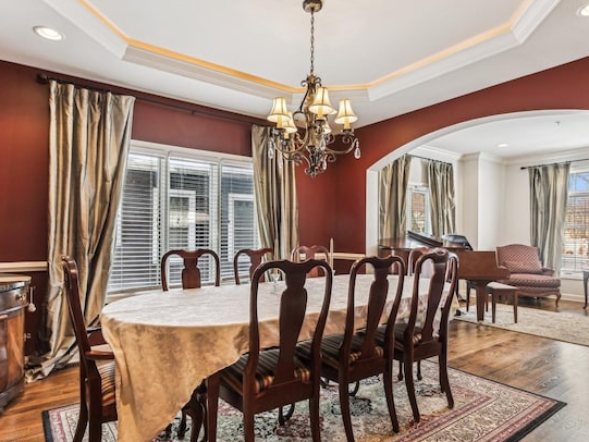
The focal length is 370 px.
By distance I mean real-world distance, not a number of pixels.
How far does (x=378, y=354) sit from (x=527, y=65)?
274 cm

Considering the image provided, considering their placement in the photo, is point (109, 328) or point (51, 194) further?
point (51, 194)

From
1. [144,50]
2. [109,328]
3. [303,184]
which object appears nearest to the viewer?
[109,328]

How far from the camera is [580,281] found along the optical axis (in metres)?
6.63

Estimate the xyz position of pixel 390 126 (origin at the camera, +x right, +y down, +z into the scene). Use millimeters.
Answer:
(1211, -1189, 4680)

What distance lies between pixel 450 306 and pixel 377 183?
9.47ft

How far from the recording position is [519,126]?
17.5ft

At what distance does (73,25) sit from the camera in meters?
2.64

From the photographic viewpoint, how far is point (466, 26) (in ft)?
9.20

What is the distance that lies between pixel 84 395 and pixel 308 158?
84.2 inches

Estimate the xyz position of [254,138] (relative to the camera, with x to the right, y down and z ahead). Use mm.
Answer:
(-486, -997, 4523)

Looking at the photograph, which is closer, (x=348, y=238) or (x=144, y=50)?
(x=144, y=50)

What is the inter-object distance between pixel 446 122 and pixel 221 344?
3.43 m

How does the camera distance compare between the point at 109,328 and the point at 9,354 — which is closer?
the point at 109,328

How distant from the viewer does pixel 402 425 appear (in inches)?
90.8

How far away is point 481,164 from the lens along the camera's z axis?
23.6 ft

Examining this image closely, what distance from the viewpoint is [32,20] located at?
258 centimetres

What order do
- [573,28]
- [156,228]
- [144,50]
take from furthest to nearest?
[156,228] > [144,50] > [573,28]

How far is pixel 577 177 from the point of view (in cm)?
676

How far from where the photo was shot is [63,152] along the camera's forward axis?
330 centimetres

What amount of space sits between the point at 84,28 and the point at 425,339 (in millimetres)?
3233

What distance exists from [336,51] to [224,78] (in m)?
1.15

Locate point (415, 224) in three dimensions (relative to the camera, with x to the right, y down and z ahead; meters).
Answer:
(2.19, 0.07, 6.68)
